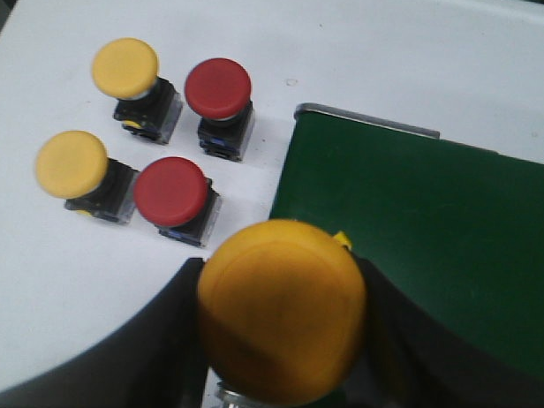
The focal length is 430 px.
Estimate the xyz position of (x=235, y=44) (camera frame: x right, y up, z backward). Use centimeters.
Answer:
(-2.8, 12.4, -33.3)

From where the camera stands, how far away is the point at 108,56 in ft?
0.812

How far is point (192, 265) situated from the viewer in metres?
0.118

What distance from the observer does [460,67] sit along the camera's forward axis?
12.85 inches

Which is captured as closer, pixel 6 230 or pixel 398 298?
pixel 398 298

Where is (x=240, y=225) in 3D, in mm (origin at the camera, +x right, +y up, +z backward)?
(-22, -15, -298)

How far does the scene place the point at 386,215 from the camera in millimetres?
228

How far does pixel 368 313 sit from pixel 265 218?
199 millimetres

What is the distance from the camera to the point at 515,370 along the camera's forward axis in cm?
7.1

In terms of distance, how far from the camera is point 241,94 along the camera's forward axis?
0.242 m

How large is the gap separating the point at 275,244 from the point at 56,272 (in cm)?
23.8

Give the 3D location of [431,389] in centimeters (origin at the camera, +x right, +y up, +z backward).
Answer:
(2.5, -2.9, -7.0)

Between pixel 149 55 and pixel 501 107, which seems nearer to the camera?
pixel 149 55

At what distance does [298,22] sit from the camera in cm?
33.8

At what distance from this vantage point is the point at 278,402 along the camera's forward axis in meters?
0.099

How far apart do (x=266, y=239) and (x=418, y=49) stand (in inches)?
11.20

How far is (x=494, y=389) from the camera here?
64mm

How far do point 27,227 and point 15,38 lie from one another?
0.504 feet

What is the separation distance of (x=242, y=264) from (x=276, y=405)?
0.106ft

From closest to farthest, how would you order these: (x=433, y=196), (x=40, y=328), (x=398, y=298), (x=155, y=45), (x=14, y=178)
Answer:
(x=398, y=298), (x=433, y=196), (x=40, y=328), (x=14, y=178), (x=155, y=45)

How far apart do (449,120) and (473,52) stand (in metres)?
0.063

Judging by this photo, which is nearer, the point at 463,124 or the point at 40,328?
the point at 40,328

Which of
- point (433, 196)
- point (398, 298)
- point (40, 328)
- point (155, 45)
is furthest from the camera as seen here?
point (155, 45)
